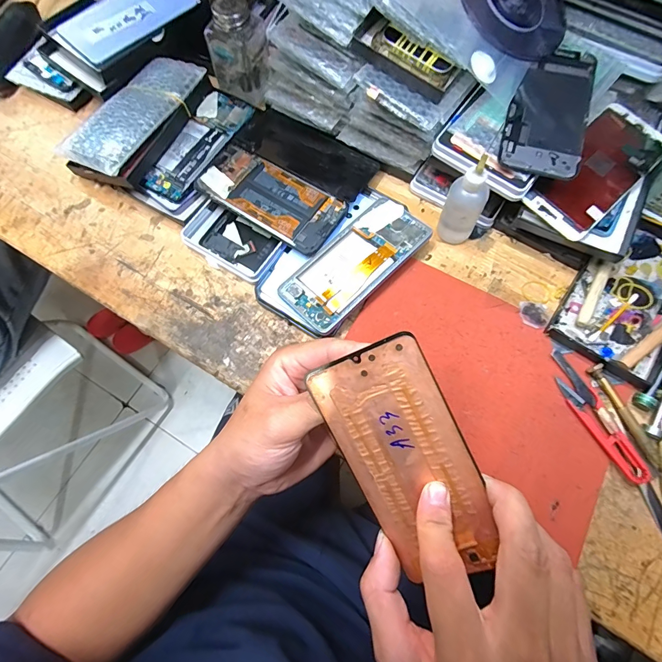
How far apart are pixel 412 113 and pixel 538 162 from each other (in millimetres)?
121

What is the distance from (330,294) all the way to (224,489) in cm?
19.1

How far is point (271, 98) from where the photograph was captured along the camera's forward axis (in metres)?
0.429

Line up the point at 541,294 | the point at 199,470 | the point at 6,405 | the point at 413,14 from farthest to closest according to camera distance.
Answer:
the point at 6,405 → the point at 541,294 → the point at 413,14 → the point at 199,470

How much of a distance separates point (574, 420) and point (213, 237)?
1.285 feet

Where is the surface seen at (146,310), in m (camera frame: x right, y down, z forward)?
(-0.186, -0.021, 0.383)

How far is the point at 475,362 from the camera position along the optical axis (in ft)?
1.180

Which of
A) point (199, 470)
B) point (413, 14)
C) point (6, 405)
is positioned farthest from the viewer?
point (6, 405)

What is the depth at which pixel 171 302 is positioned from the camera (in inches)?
15.18

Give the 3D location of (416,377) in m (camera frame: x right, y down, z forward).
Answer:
(0.047, 0.026, 0.211)

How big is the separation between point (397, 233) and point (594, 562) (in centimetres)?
33.2

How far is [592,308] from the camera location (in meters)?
0.362

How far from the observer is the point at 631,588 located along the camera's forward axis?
30.1cm

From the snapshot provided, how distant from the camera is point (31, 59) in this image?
0.446 m

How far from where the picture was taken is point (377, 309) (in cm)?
37.7

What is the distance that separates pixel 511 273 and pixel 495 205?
0.074 m

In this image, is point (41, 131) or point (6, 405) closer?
point (41, 131)

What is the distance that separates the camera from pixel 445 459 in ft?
0.718

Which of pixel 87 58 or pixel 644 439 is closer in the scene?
pixel 644 439

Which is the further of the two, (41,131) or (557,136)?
(41,131)

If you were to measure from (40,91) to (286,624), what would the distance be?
0.632 metres

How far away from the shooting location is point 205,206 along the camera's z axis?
413mm

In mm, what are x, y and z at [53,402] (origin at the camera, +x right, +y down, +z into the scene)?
(-743, 191, 1013)
